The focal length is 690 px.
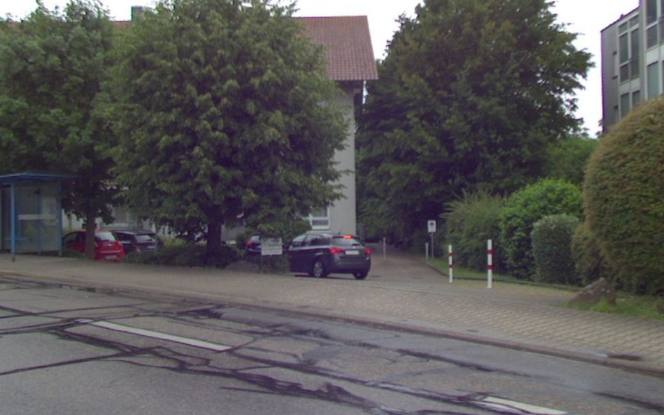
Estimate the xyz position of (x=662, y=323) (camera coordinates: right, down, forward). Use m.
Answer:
(4.34, 1.48, 9.32)

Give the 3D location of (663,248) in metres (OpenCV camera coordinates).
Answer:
(4.54, 0.55, 9.70)

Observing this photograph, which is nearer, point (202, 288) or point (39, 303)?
point (39, 303)

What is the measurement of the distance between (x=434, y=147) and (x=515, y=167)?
3.73m

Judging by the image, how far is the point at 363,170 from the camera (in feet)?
124

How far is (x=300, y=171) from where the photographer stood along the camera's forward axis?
17387mm

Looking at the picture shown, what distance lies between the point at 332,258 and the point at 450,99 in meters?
16.2

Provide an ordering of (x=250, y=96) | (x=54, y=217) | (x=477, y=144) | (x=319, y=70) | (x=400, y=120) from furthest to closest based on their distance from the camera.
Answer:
(x=400, y=120), (x=477, y=144), (x=54, y=217), (x=319, y=70), (x=250, y=96)

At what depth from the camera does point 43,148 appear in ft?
64.3

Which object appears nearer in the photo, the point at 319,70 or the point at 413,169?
the point at 319,70

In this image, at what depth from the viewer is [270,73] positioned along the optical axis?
15.9m

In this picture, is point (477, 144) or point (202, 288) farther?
point (477, 144)

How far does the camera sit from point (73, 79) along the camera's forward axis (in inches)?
776

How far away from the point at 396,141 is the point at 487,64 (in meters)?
5.33

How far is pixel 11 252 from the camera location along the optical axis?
19.4 m

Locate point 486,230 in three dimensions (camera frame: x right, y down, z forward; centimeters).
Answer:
(529, 78, 2414)

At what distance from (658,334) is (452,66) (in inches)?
1107

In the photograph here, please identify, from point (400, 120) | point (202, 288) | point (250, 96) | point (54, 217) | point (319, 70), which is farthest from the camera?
point (400, 120)

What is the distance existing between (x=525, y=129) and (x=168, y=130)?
19.8m

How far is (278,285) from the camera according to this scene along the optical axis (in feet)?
48.5

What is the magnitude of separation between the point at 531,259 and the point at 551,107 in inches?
578

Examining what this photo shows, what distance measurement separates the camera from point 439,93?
3598cm

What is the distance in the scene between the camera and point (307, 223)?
1943 centimetres
